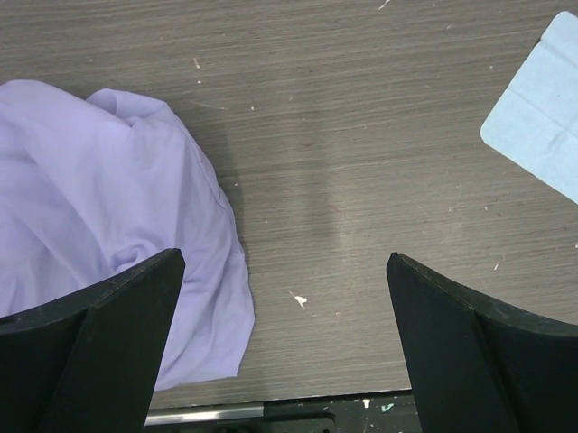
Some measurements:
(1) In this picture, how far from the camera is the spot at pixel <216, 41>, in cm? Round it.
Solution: 33 cm
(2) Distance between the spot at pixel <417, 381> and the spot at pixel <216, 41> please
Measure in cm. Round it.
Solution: 32 cm
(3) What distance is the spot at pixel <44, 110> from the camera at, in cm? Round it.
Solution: 26 cm
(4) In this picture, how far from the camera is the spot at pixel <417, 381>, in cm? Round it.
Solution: 12 cm
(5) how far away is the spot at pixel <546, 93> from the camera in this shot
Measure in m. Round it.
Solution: 0.33 m
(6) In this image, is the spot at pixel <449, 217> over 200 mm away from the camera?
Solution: yes
